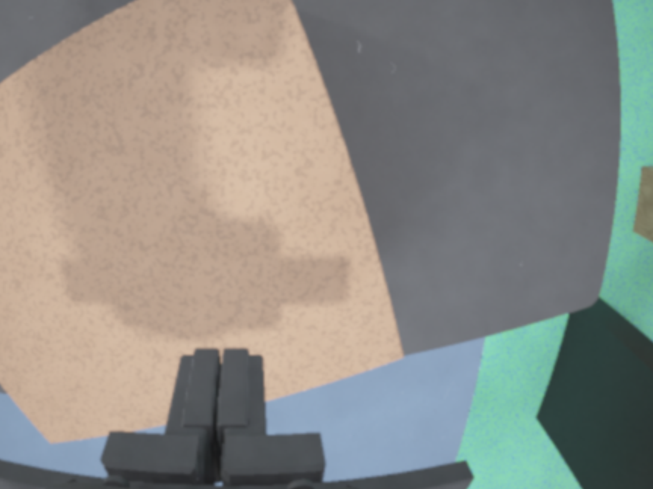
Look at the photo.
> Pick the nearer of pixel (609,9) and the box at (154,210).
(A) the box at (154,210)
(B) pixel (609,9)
(A)
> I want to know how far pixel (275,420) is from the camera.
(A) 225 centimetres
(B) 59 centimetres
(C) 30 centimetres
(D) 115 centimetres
(C)
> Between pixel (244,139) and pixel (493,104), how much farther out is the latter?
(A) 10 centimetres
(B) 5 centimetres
(A)
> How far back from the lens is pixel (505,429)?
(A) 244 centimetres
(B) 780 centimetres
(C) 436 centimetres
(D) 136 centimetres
(D)
